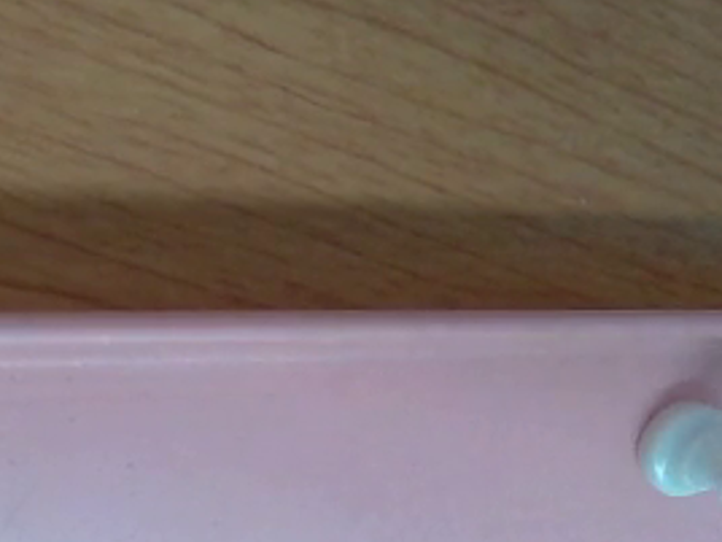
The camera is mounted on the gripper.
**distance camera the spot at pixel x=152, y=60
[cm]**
Roughly 13.2 cm

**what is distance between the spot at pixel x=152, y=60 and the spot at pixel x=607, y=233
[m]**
Roughly 0.075 m

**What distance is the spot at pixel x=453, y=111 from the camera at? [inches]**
Roughly 5.9 in

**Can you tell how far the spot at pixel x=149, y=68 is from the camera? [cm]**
Roughly 13.2 cm

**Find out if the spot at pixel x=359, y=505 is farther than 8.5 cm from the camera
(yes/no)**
Yes

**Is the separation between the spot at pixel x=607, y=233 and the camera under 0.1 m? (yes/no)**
No

